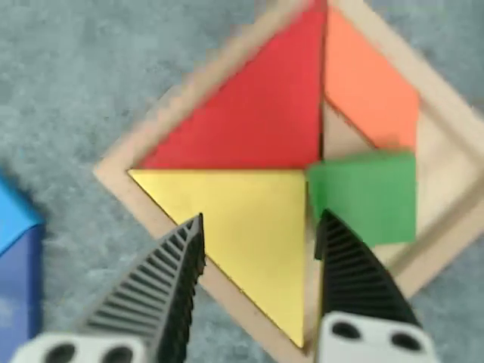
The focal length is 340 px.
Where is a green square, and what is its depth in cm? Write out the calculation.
Position in the image: (367, 193)
Endpoints: (312, 206), (416, 194)
Span in the image = sqrt((416 - 312)^2 + (206 - 194)^2) = 105 px
Actual span: about 3.8 cm
Depth = focal length * actual span / span in the image = 340 * 3.8 / 105 = 12.3 cm
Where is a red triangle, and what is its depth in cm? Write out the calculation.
Position in the image: (257, 113)
Endpoints: (229, 79), (307, 163)
Span in the image = sqrt((307 - 229)^2 + (163 - 79)^2) = 115 px
Actual span: about 4.4 cm
Depth = focal length * actual span / span in the image = 340 * 4.4 / 115 = 13.0 cm
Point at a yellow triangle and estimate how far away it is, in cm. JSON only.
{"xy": [242, 219], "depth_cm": 13.3}
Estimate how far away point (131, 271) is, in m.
0.094
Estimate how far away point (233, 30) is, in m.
0.139
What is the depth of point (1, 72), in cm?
14.4
